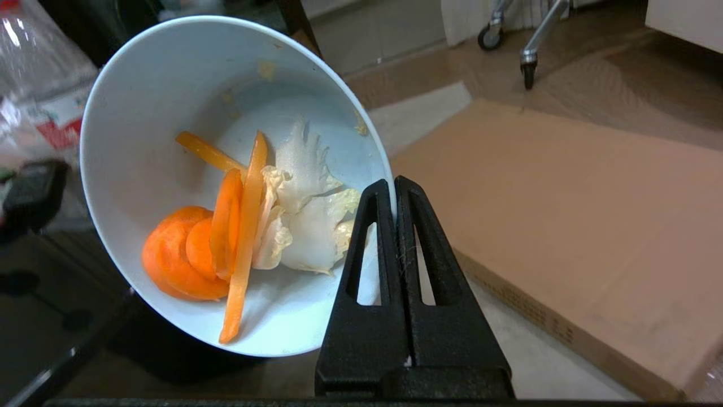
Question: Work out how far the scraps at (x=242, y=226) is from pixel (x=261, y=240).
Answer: 1.2 centimetres

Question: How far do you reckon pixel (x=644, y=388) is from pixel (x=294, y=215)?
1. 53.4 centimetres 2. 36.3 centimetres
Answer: 1

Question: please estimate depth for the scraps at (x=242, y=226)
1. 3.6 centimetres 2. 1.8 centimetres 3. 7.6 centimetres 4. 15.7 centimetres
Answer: 4

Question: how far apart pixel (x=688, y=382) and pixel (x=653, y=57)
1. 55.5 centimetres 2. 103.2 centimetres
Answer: 2

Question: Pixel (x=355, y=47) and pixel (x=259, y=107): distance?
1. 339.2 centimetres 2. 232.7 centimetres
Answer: 2

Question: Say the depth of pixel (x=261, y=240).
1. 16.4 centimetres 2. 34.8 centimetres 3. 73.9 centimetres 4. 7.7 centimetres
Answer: 1

